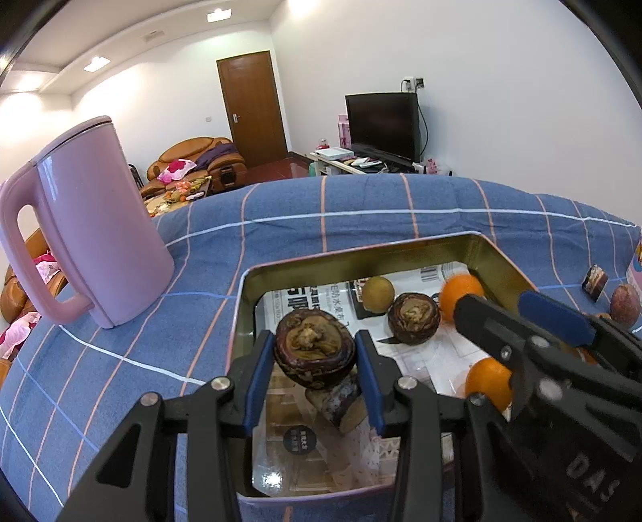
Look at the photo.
1. how wide would u say the mangosteen at column 315, row 352 is
0.041 m.
2. Which is the more distant of the mangosteen at column 315, row 352 and the flat-screen television at column 384, row 120?
The flat-screen television.
3. Tell me how far it is between the mangosteen at column 315, row 352 and the pink electric kettle at column 110, row 256.
0.227 m.
